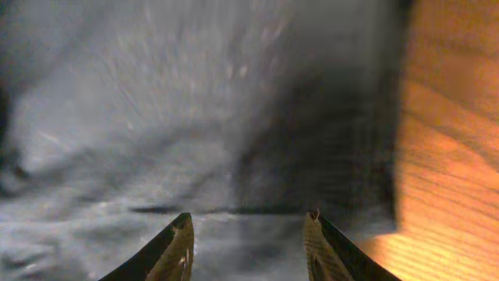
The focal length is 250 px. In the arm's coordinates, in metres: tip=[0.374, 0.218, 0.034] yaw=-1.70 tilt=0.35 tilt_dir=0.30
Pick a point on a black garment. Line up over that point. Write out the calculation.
Black garment: at (205, 108)
Where the gripper would land: (259, 195)
Error right in the image ≈ -0.029 m
Error up in the image ≈ 0.047 m
Image right, in the arm's axes = (cos(yaw), sin(yaw)) = (cos(-1.70), sin(-1.70)) = (-0.129, -0.992)
Image up, in the arm's axes = (-sin(yaw), cos(yaw)) = (0.992, -0.129)
Move = error right · image right + error up · image up = -0.029 · (-0.129, -0.992) + 0.047 · (0.992, -0.129) = (0.050, 0.023) m
Goal = tip + move = (0.374, 0.218) + (0.050, 0.023) = (0.424, 0.241) m
Length of the move = √(0.050² + 0.023²) = 0.055 m
Lined up before moving (within 0.02 m)? 0.055 ≥ 0.02, so no
